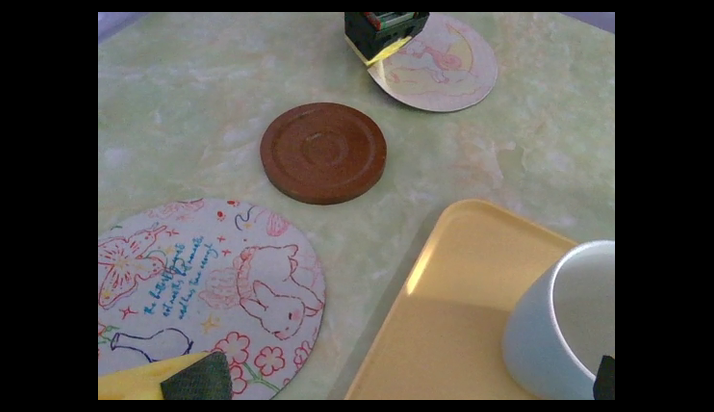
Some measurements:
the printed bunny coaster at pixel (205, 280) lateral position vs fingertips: 0.151 metres left.
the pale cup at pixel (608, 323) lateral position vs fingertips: 0.125 metres right.
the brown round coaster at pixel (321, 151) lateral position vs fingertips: 0.081 metres left.
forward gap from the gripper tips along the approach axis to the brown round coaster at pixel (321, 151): 0.258 metres.
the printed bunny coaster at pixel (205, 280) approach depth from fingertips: 0.151 metres.
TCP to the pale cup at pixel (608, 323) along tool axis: 0.113 metres.
